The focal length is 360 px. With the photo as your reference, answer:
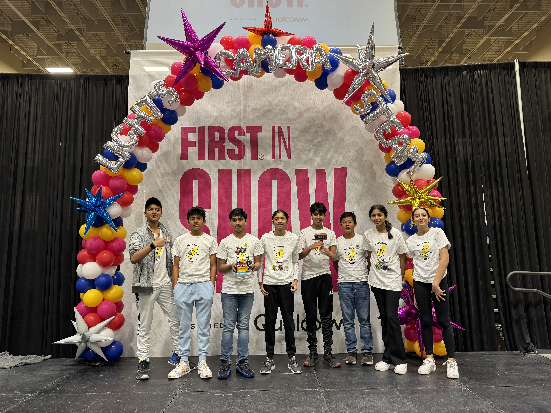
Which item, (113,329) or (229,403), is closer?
(229,403)

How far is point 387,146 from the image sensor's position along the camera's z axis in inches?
151

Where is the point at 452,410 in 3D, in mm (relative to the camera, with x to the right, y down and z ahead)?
(1221, 1409, 2508)

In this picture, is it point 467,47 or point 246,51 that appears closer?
point 246,51

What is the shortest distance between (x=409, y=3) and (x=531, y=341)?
5.72 m

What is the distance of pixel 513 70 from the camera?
4816 millimetres

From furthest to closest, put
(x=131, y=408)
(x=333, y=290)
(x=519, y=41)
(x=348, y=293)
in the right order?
(x=519, y=41), (x=333, y=290), (x=348, y=293), (x=131, y=408)

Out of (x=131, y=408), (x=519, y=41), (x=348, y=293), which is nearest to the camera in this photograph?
(x=131, y=408)

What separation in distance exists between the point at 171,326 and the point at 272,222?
170cm

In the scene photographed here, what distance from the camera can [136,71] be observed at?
4648 millimetres

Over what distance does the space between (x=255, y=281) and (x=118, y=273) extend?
1.55 m

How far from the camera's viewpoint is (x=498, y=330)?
502 centimetres

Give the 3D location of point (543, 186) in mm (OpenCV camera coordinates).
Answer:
(3396, -257, 4613)

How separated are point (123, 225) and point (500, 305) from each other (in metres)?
4.65

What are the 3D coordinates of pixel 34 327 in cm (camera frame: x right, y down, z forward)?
(-288, 145, 435)

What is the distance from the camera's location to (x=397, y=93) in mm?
4574

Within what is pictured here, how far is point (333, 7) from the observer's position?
4758mm

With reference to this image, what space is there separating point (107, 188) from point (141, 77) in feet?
5.60

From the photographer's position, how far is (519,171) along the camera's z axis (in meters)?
4.64

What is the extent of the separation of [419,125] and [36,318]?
5.34 m

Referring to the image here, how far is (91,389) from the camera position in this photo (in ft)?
9.92

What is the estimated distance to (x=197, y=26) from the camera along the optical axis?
15.3ft

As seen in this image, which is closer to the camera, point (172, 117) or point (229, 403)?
point (229, 403)
